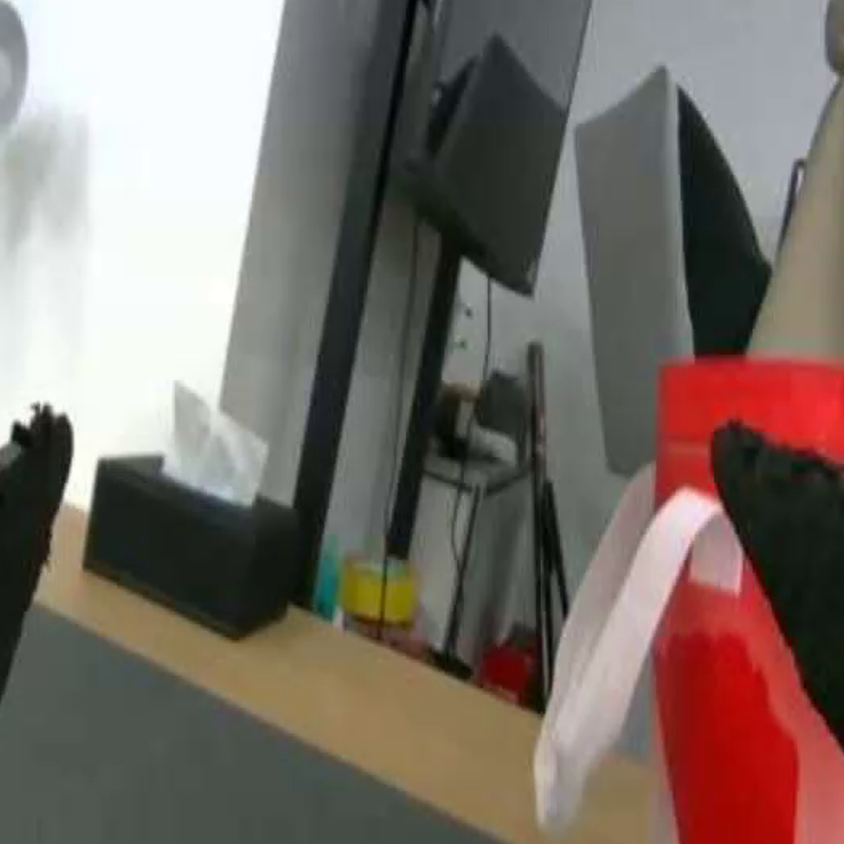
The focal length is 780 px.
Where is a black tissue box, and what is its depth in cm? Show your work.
Position in the image: (209, 559)
Endpoints: (92, 507), (294, 586)
Size in pixels = √((294 - 92)² + (586 - 507)²) = 217 px
Actual size ≈ 23.2 cm
Distance from the camera = focal length × actual size / size in pixels = 780 × 23.2 / 217 = 83.4 cm
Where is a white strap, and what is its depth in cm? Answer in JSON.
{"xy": [578, 738], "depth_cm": 28.8}
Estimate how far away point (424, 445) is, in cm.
161.4
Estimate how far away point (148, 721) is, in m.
0.573
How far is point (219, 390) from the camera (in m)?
0.991
